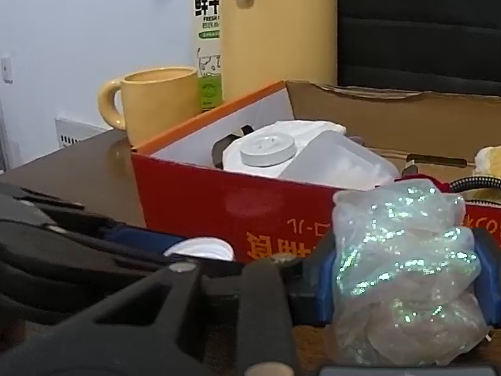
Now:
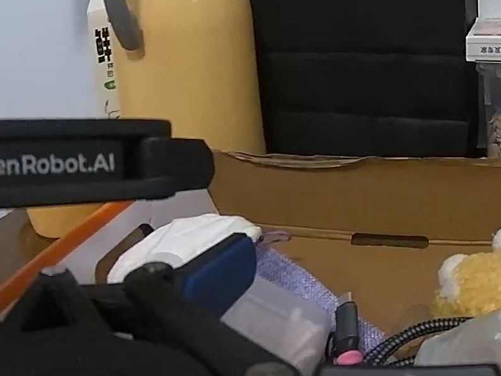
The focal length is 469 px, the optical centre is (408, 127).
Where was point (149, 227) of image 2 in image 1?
[250, 128]
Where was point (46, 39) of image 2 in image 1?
[127, 0]
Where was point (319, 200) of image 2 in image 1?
[384, 125]
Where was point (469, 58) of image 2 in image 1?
out of view
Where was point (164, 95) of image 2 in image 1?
[266, 37]
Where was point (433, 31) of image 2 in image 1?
[481, 8]
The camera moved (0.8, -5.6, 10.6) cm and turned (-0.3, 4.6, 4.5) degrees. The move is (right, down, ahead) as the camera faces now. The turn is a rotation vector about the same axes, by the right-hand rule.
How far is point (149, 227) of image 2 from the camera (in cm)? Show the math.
Match in image 1: (250, 128)
Lens distortion: too large to triangulate
Estimated depth ≈ 28.1 cm
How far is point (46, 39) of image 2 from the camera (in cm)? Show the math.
Match in image 1: (127, 0)
Lens distortion: too large to triangulate
Estimated depth ≈ 70.4 cm
